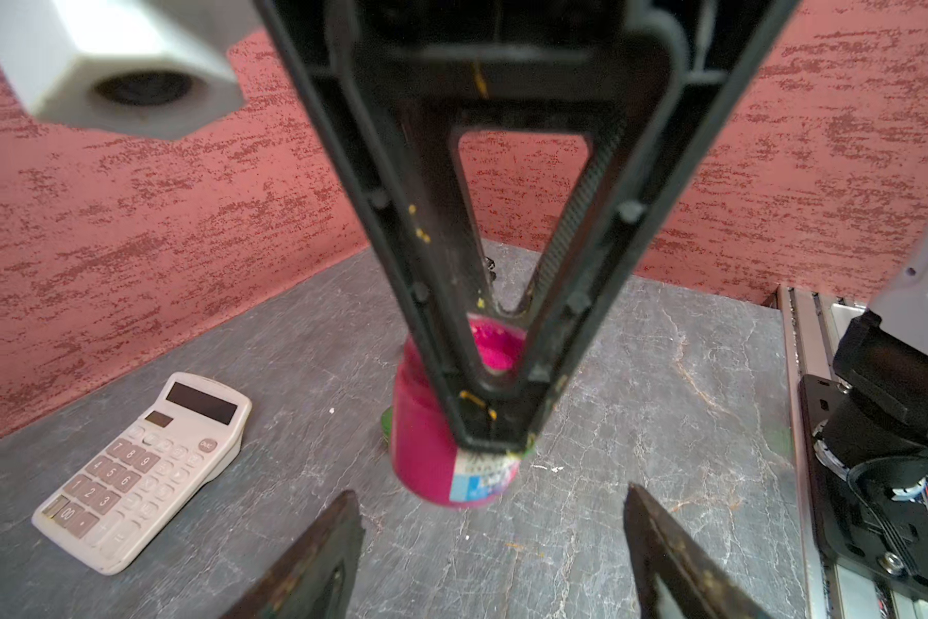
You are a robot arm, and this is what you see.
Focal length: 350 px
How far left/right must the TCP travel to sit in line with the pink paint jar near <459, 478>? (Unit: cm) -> 0.7 centimetres left
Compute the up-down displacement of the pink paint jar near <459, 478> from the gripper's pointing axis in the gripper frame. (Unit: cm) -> 2.6 centimetres up
